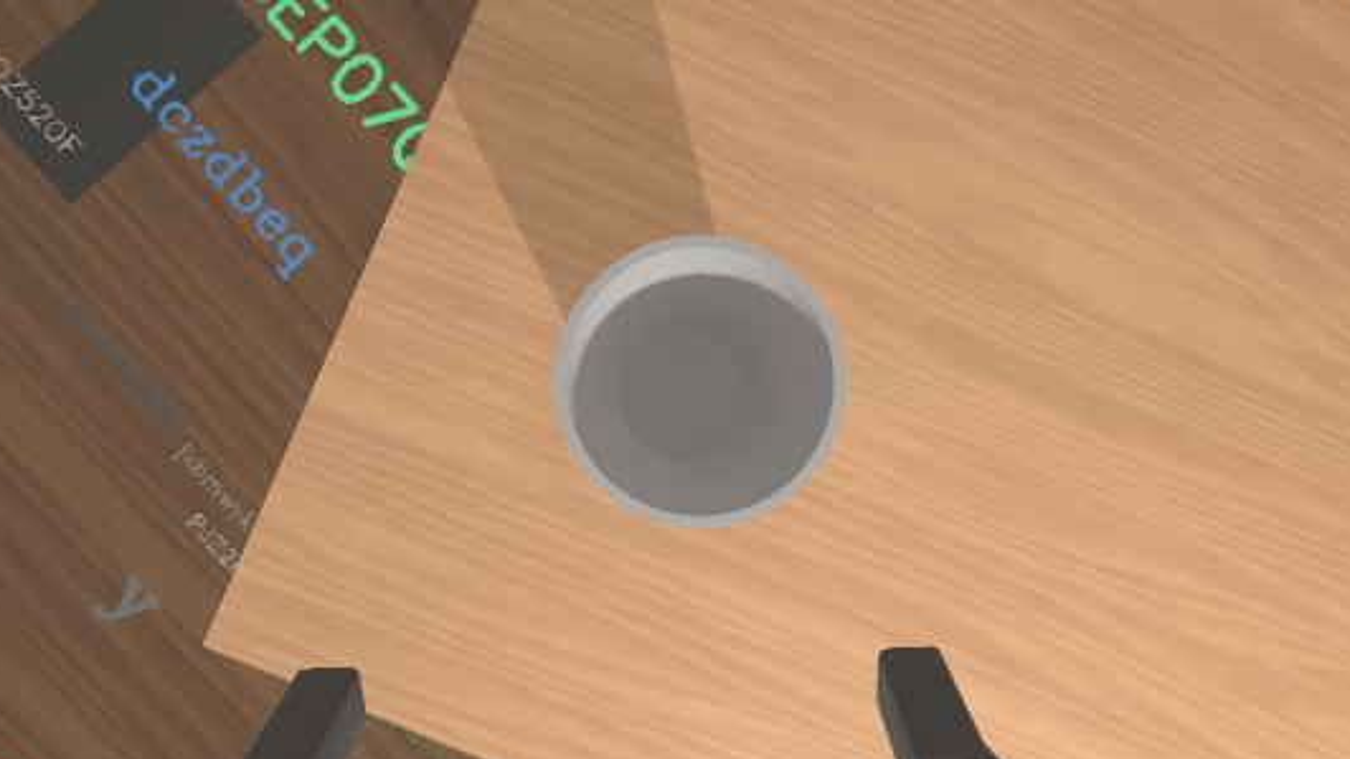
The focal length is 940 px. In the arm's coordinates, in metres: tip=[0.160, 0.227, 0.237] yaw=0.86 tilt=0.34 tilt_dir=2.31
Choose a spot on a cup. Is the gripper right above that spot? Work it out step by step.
Cup: pixel (699, 382)
Where the gripper would land: (633, 534)
Gap right in the image ≈ 0.024 m
Gap up in the image ≈ 0.051 m
Image right, in the arm's axes = (cos(yaw), sin(yaw)) = (cos(0.86), sin(0.86)) = (0.652, 0.758)
Image up, in the arm's axes = (-sin(yaw), cos(yaw)) = (-0.758, 0.652)
Move = gap right × image right + gap up × image up = 0.024 × (0.652, 0.758) + 0.051 × (-0.758, 0.652) = (-0.023, 0.051) m
Goal = tip + move = (0.160, 0.227) + (-0.023, 0.051) = (0.137, 0.278) m
Distance to move = √((-0.023)² + 0.051²) = 0.056 m
Lined up (within 0.02 m)? 0.056 ≥ 0.02, so no
